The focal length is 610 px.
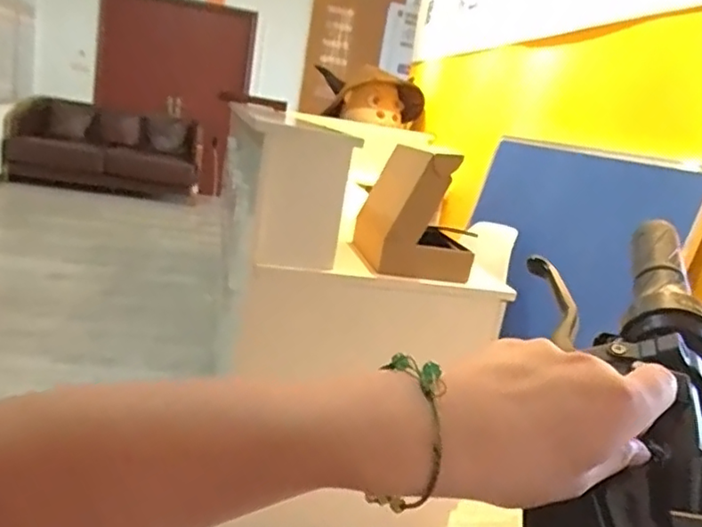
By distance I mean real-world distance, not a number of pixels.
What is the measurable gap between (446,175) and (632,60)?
110.6 cm

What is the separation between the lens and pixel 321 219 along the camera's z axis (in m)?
1.443

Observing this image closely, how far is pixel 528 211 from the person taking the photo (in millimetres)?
2592

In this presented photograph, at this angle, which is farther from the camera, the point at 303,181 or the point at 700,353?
the point at 303,181

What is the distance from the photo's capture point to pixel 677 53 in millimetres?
1972

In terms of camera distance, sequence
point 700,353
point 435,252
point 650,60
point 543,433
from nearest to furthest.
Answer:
point 543,433
point 700,353
point 435,252
point 650,60

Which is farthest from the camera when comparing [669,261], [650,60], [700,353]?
[650,60]

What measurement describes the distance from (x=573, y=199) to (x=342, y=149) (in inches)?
51.65

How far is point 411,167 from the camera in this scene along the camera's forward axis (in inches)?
65.15

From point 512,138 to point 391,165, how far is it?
1.209 m

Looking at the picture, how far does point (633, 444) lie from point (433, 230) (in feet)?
4.215

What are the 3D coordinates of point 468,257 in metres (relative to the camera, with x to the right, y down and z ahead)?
(0.308, -0.015, 1.590)

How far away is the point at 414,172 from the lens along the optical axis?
1.638 meters

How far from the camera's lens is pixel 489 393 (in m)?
0.264

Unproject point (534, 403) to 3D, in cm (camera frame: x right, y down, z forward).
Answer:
(7.9, 6.0, 26.1)

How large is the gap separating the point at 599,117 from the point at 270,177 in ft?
4.969

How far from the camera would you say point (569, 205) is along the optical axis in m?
2.344

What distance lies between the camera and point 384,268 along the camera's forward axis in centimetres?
159.5

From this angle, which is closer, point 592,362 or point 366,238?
point 592,362

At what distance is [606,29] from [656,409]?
7.623 ft

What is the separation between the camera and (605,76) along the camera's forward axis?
7.432ft

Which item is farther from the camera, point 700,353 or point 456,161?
point 456,161

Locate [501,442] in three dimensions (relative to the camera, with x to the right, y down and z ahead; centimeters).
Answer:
(6.2, 7.4, 25.1)
